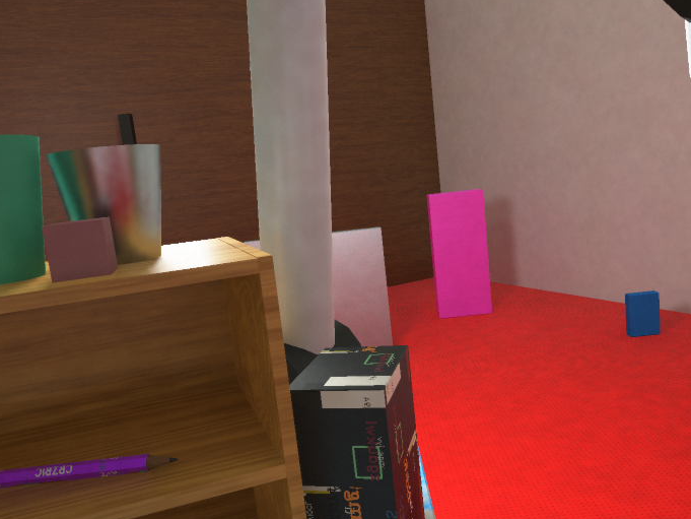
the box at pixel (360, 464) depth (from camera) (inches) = 16
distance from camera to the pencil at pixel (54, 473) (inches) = 16
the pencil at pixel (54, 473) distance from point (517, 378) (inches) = 94
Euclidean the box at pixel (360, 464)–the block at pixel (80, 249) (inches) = 9
